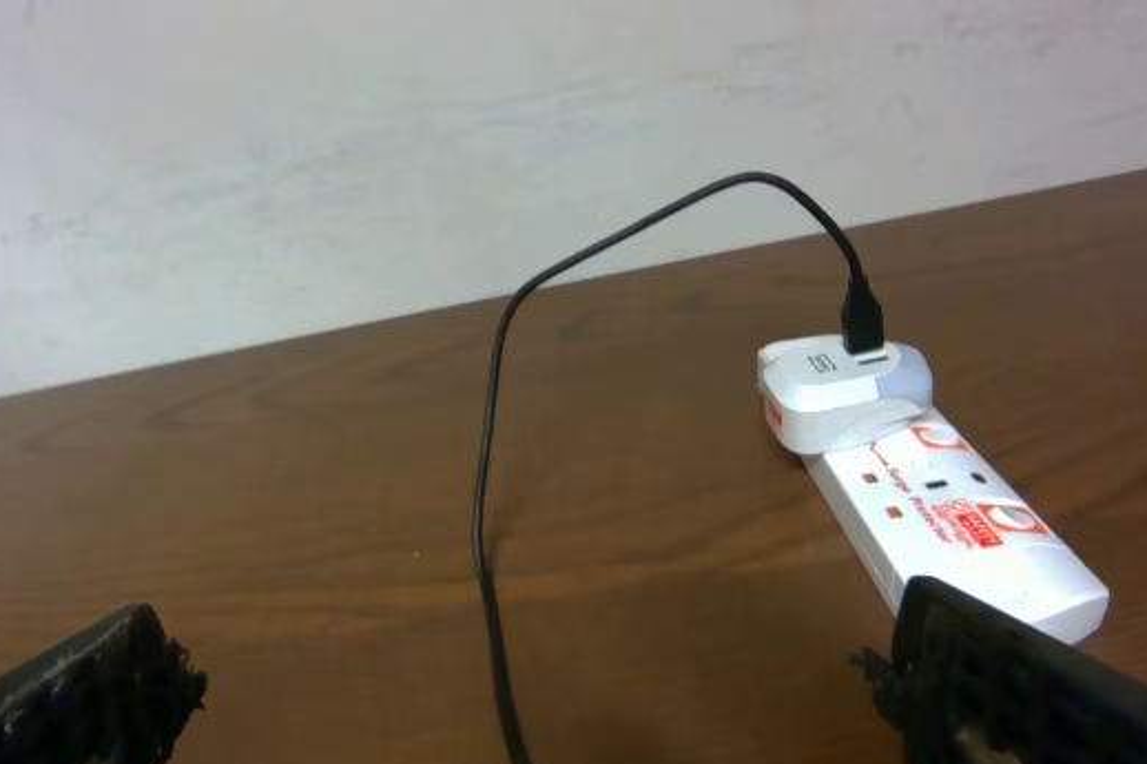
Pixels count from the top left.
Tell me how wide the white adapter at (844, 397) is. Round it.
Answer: 5 cm.
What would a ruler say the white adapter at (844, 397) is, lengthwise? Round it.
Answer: 7 cm.
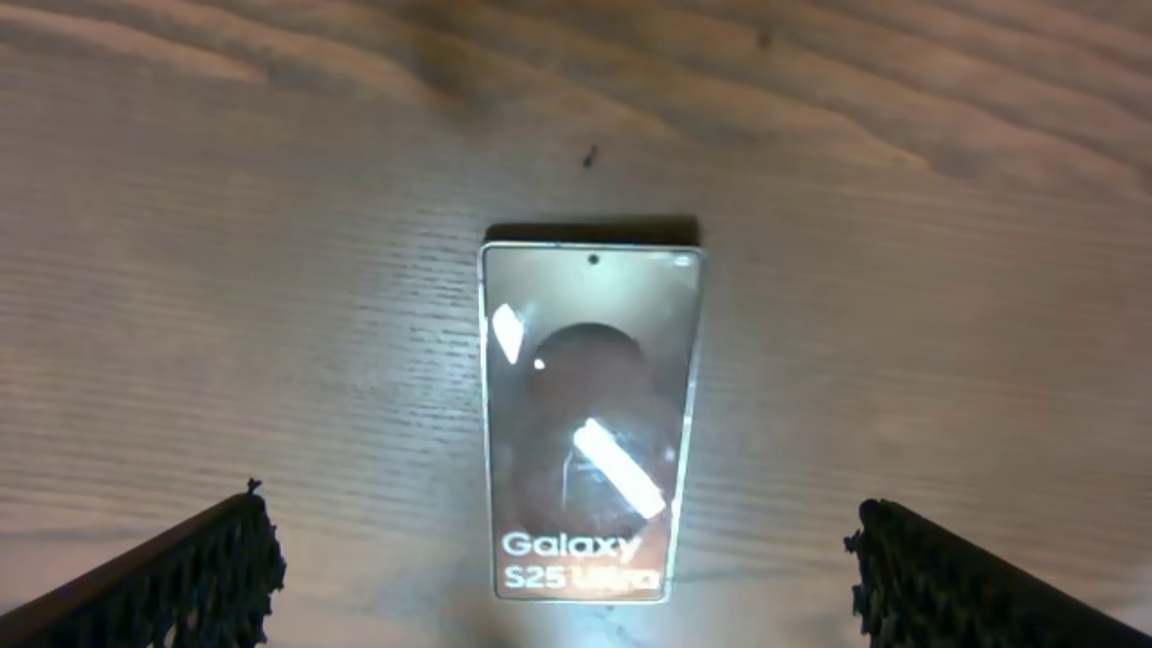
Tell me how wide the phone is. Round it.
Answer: 8 cm.
